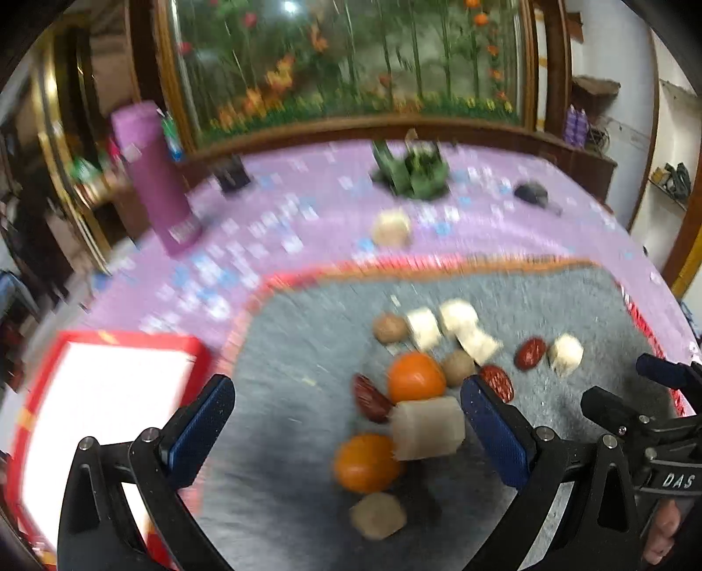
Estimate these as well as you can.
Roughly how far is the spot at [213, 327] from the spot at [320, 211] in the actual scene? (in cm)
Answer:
20.6 centimetres.
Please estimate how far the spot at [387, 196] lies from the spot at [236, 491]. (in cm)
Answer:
37.3 centimetres.
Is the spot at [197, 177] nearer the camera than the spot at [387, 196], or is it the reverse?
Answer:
The spot at [387, 196].
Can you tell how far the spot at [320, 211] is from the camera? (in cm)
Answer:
34.6 centimetres.
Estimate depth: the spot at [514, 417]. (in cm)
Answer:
7.2 centimetres.
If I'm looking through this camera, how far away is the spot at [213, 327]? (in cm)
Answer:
21.9 centimetres.
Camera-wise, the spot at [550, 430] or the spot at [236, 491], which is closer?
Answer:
The spot at [550, 430].
